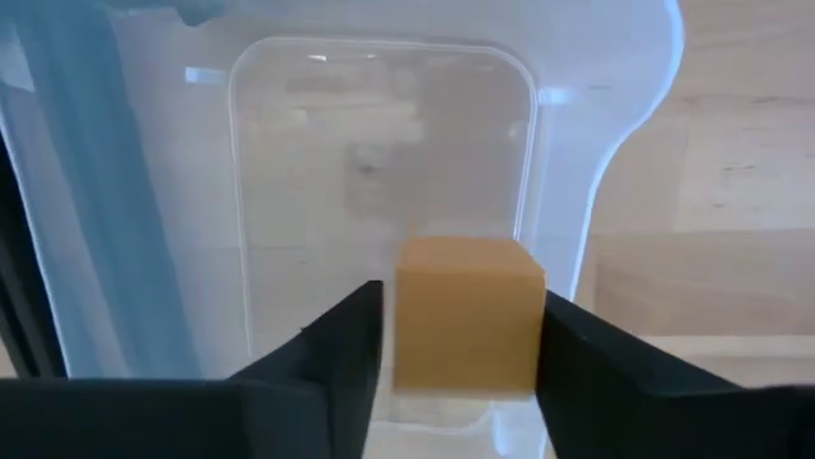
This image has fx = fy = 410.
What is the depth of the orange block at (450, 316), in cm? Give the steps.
True size ≈ 3.1 cm
Opposite edges: (396, 314), (541, 320)
Size in pixels = √((541 - 396)² + (320 - 314)²) = 145 px
Depth = focal length · true size / size in pixels = 410 · 3.1 / 145 = 8.8 cm
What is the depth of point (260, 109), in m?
0.173
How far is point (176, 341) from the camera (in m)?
0.208
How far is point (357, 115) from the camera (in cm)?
17.2
